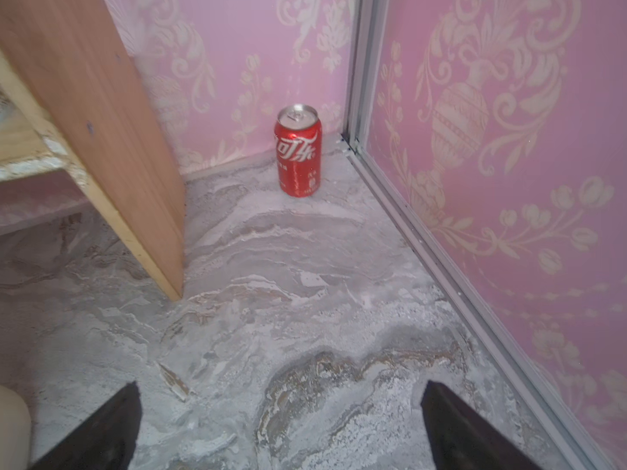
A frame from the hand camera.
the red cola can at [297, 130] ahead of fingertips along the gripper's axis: 12.8 in
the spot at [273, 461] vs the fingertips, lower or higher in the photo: Lower
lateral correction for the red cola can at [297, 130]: Right
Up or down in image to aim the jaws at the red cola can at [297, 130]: Up
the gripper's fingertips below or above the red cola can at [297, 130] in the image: Below
